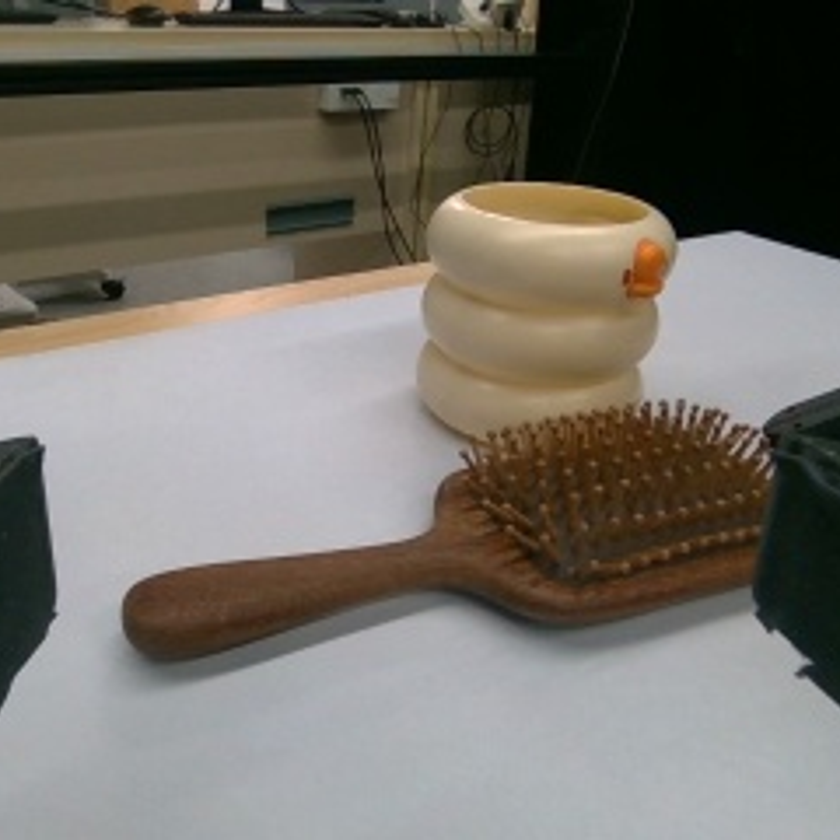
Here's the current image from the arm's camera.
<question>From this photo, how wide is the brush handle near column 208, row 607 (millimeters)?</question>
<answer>21 mm</answer>
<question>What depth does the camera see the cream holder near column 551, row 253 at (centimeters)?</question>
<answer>28.3 cm</answer>
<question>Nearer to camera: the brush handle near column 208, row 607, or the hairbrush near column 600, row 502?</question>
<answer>The brush handle</answer>
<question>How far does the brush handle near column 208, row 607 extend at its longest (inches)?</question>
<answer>4.0 in</answer>
